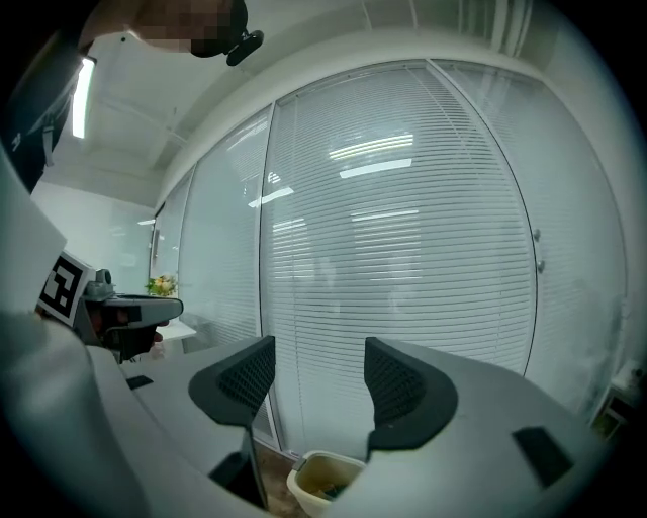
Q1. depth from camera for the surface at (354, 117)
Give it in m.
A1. 0.462 metres

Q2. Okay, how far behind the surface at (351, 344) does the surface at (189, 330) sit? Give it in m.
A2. 0.067 metres

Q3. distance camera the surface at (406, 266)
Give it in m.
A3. 0.387 metres

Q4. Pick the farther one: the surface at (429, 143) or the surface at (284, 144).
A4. the surface at (284, 144)

